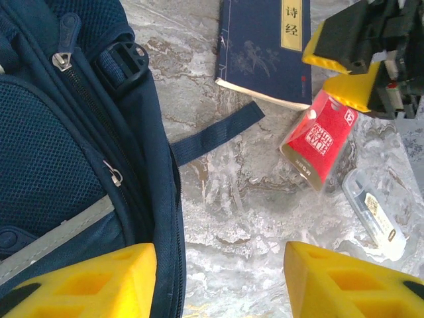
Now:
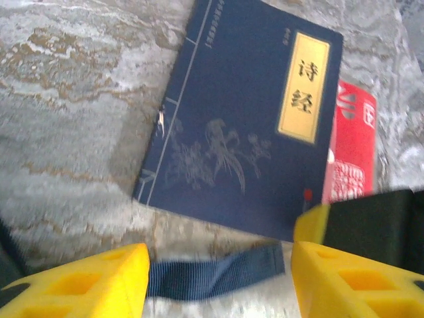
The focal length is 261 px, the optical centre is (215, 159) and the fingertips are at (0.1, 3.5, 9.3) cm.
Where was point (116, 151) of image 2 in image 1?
[189, 108]
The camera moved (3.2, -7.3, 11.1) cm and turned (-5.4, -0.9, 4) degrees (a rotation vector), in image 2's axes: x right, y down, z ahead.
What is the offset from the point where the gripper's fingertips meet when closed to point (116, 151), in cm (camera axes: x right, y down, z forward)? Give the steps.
Same point in image 1: (189, 108)
Lens distortion: small
Without the rotation = (189, 108) rotated by (5.4, 0.9, -4) degrees = (188, 84)
Shift in x = 188 - 116 = 72 px
Pixels from centre = 188 - 215 = -27 px
Depth = (focal length · move right - pixels from centre · move ahead) / shift = (261 · 3.2 - (-27) · 11.1) / 72 = (835.2 - (-299.7)) / 72 = 1134.9 / 72 = 15.8 cm
Right of the camera = (x - centre x) · depth / focal length = (116 - 215) · 15.8 / 261 = -6.0 cm
Down from the camera = (y - centre y) · depth / focal length = (151 - 159) · 15.8 / 261 = -0.5 cm
From the fingertips = (right, down, depth) - fingertips = (-6.0, -0.5, 15.8) - (0.1, 3.5, 9.3) = (-6.1, -4.0, 6.5) cm
Between the fingers? no
